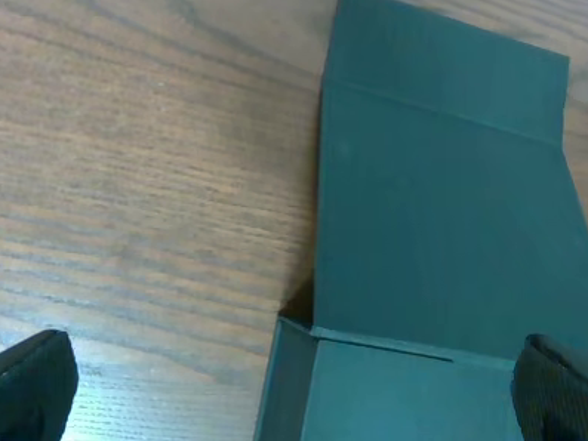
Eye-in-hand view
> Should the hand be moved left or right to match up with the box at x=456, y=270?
right
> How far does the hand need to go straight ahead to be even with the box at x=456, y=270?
16.1 centimetres
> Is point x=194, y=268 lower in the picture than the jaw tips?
no
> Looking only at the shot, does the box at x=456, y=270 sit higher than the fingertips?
yes
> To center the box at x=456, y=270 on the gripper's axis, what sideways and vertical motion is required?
right by 9.7 centimetres and down by 9.3 centimetres
